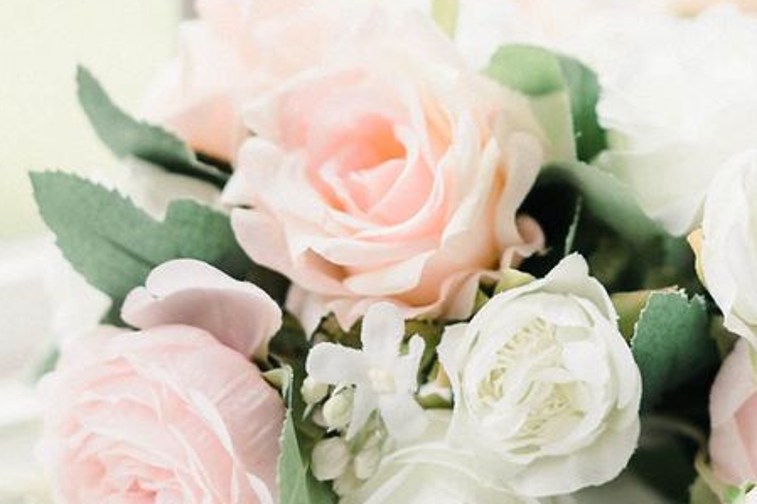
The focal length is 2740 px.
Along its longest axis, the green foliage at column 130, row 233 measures 64 mm.
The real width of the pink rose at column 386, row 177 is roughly 92 mm.
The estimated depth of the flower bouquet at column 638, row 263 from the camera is 841 mm.
